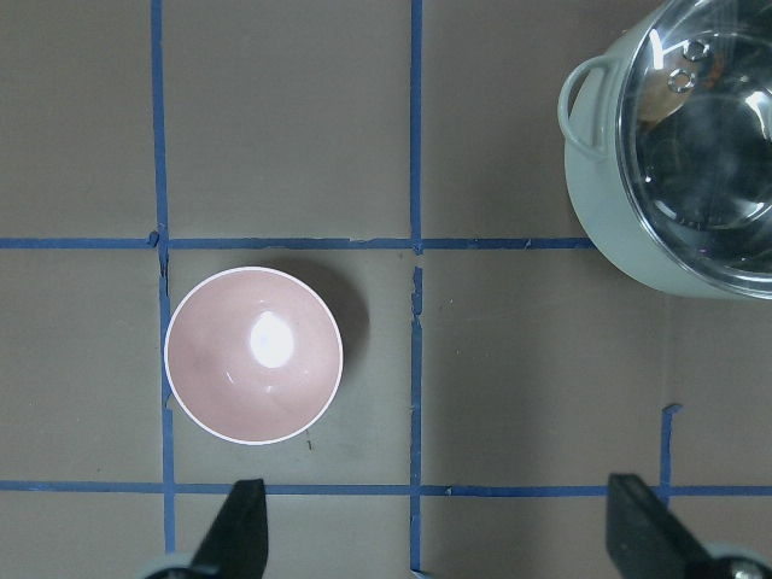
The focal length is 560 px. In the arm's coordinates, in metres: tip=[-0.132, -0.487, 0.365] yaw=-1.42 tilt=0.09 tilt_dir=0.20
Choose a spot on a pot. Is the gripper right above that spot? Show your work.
Pot: at (666, 127)
Where the gripper would land: (408, 343)
Offset right in the picture ≈ 0.220 m
Offset up in the picture ≈ 0.183 m
Picture right, in the arm's axes = (cos(yaw), sin(yaw)) = (cos(-1.42), sin(-1.42)) = (0.150, -0.989)
Picture up, in the arm's axes = (-sin(yaw), cos(yaw)) = (0.989, 0.150)
Move = offset right × picture right + offset up × picture up = 0.220 × (0.150, -0.989) + 0.183 × (0.989, 0.150) = (0.214, -0.190) m
New position = tip + move = (-0.132, -0.487) + (0.214, -0.190) = (0.082, -0.677) m
Length of the move = √(0.214² + (-0.190)²) = 0.286 m
Lined up (within 0.02 m)? 0.286 ≥ 0.02, so no
